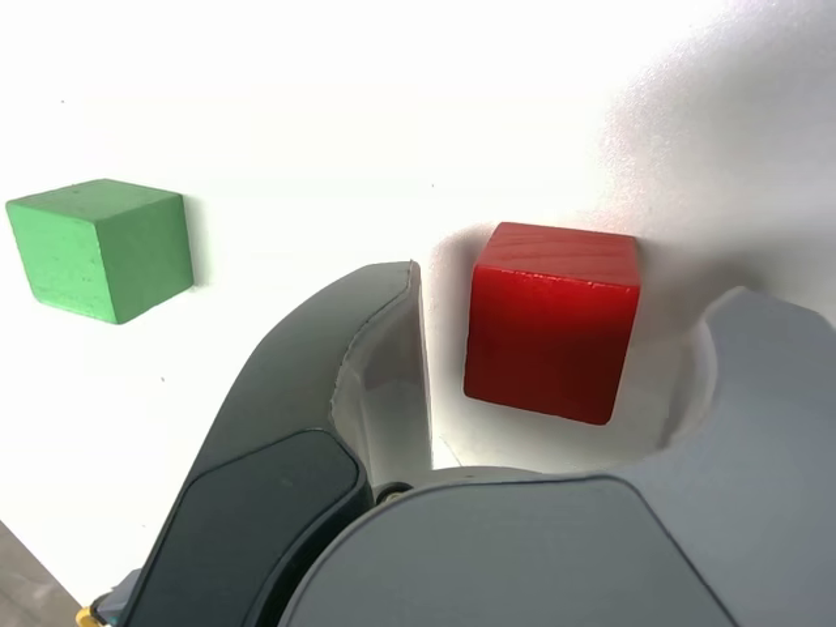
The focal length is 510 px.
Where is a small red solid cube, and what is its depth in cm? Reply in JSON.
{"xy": [550, 319], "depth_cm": 12.6}
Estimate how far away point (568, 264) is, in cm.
12.8
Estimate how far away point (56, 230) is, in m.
0.170
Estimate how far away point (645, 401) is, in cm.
17.0
